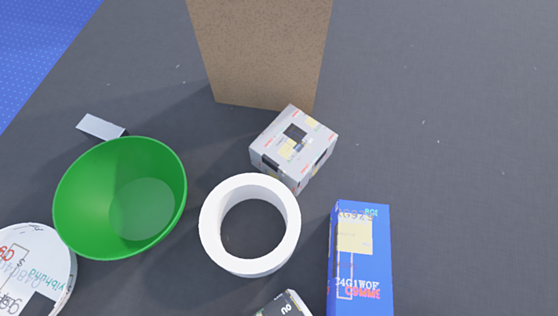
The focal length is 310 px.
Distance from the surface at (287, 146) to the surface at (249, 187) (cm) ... 6.2 cm
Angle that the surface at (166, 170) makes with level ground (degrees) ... 58 degrees
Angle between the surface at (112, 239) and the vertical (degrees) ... 34 degrees
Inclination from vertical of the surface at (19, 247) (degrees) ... 90 degrees
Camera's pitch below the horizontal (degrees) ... 65 degrees
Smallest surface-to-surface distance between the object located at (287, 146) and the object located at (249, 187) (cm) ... 1.1 cm
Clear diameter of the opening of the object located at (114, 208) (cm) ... 12.7 cm
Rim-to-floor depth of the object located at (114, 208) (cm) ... 5.4 cm
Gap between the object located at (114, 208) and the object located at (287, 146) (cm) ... 7.3 cm
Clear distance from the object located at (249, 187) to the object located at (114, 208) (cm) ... 1.8 cm
